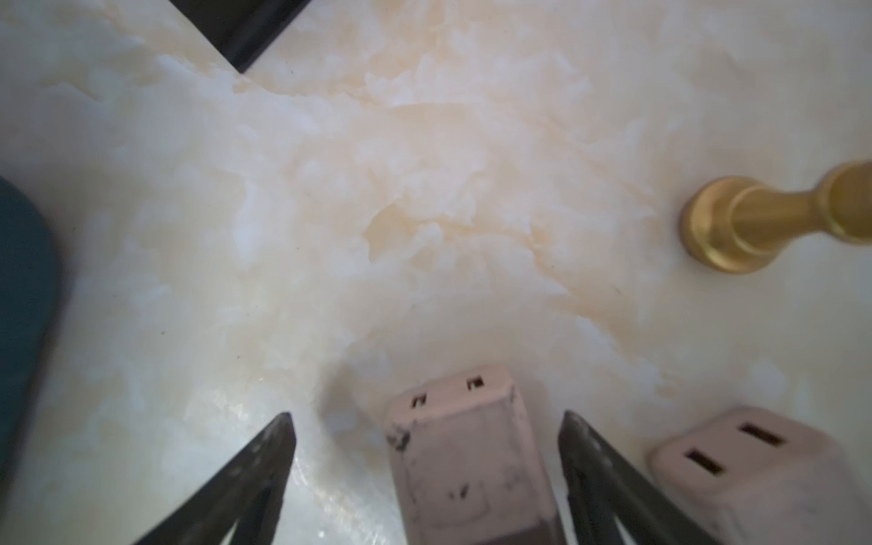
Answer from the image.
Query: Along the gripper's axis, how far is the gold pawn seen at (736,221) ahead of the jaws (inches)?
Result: The gold pawn seen at (736,221) is 1.1 inches ahead.
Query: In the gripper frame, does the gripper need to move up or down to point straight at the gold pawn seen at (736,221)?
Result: For pointing at the gold pawn seen at (736,221), the required vertical shift in the gripper's frame is up.
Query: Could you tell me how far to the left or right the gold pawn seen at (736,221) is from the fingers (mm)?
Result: 93 millimeters to the right, roughly.
